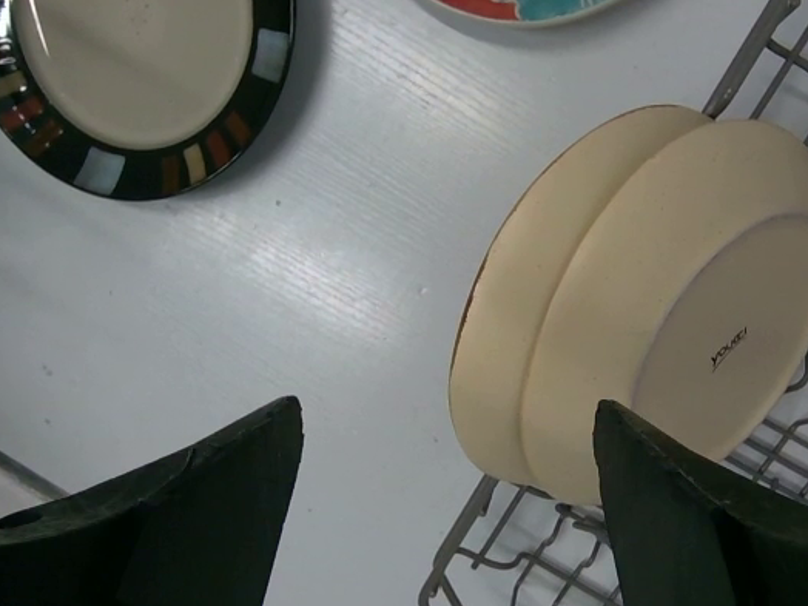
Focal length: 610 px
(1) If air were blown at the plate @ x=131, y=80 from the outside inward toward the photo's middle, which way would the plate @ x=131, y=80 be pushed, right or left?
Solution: Right.
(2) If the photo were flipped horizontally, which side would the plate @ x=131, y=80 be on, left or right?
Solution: Right.
